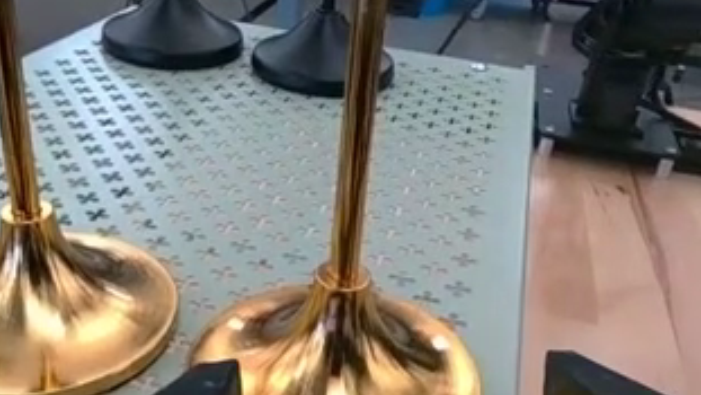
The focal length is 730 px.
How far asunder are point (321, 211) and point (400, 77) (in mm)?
134

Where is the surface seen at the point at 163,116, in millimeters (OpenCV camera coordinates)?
(-76, -32, 297)

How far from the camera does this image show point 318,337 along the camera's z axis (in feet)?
0.499

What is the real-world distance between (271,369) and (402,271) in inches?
2.69

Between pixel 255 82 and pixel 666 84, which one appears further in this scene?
pixel 666 84

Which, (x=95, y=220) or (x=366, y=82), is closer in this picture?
(x=366, y=82)

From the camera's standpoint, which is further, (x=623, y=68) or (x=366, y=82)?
(x=623, y=68)

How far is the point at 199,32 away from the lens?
0.353 meters

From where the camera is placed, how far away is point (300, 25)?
0.354 metres

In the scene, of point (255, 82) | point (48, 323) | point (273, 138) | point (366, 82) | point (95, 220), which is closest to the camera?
point (366, 82)

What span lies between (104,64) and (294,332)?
228 millimetres

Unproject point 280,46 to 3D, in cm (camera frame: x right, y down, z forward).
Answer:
(-3.3, -7.0, 34.7)

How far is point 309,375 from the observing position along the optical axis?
0.149 meters

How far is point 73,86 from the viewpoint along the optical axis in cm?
31.1

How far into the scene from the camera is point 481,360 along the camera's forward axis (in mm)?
180

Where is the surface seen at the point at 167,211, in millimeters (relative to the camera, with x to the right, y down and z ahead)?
(-58, 5, 233)

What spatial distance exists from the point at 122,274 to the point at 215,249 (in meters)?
0.038

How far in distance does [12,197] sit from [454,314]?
113 millimetres

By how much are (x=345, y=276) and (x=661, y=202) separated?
537mm

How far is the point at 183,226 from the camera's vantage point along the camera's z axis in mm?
225

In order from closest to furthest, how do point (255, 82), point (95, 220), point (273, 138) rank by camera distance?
1. point (95, 220)
2. point (273, 138)
3. point (255, 82)

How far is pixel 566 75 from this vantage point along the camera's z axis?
80.4 cm

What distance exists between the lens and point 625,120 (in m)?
0.682
